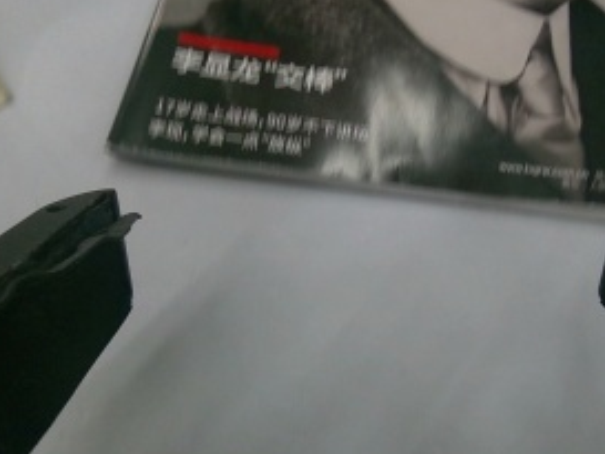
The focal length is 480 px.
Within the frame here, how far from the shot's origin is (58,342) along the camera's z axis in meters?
0.070

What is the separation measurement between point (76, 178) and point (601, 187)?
144mm

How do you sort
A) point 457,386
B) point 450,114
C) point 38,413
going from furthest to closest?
1. point 450,114
2. point 457,386
3. point 38,413

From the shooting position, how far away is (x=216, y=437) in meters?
0.112

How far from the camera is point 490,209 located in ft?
0.423

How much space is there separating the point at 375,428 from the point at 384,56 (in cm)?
10.3

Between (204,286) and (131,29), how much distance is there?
0.288 ft

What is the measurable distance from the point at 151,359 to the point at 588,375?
0.347 feet

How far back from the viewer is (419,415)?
4.40 inches

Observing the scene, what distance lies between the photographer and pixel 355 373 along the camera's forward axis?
0.379 ft

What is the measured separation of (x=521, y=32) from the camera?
0.145 m

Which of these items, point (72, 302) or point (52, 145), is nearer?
point (72, 302)

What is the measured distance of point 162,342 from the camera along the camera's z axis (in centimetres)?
11.9

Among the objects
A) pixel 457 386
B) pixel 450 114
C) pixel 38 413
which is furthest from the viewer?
pixel 450 114

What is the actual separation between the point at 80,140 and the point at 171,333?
62mm

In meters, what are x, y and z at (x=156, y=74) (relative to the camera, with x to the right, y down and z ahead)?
(-0.042, -0.045, 0.142)

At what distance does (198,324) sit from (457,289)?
0.216 feet

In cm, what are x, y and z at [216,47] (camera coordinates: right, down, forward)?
(-2.6, -5.4, 14.5)

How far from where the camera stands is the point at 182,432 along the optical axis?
11.2cm

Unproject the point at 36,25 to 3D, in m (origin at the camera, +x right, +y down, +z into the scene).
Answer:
(-0.083, -0.064, 0.155)

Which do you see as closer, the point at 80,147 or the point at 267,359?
the point at 267,359

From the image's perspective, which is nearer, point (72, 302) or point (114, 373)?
point (72, 302)

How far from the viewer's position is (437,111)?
135 millimetres
